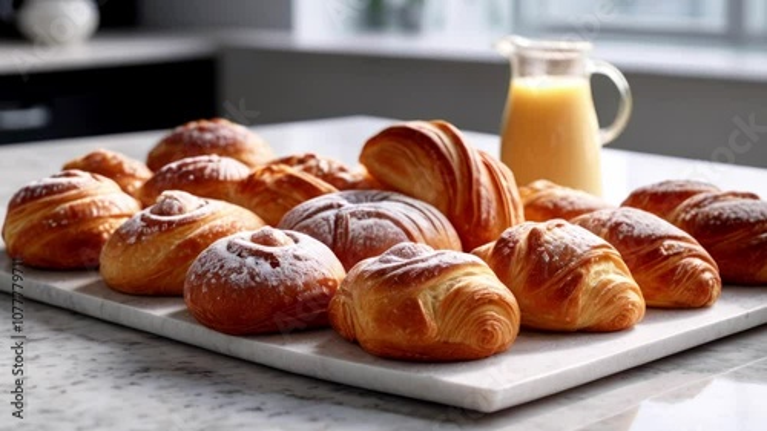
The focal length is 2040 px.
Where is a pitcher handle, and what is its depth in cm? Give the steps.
Pixel: (623, 105)
Opposite edges: (609, 63), (617, 135)
Size in pixels = √((617 − 609)² + (135 − 63)²) = 72 px
Real size ≈ 6.3 cm
Distance = focal length × real size / size in pixels = 2040 × 6.3 / 72 = 178.5 cm
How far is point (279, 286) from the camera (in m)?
1.33
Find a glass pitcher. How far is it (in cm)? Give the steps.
Pixel: (556, 112)
Opposite edges: (546, 40), (568, 186)
Size in pixels = √((568 − 546)² + (186 − 40)²) = 148 px
Real size ≈ 12.4 cm
Distance = focal length × real size / size in pixels = 2040 × 12.4 / 148 = 170.9 cm
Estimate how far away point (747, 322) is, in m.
1.37
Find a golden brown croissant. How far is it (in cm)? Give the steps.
Pixel: (425, 305)
Opposite edges: (332, 299), (519, 313)
Size in pixels = √((519 − 332)² + (313 − 299)²) = 188 px
Real size ≈ 11.8 cm
Distance = focal length × real size / size in pixels = 2040 × 11.8 / 188 = 128.0 cm
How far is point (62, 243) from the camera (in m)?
1.48
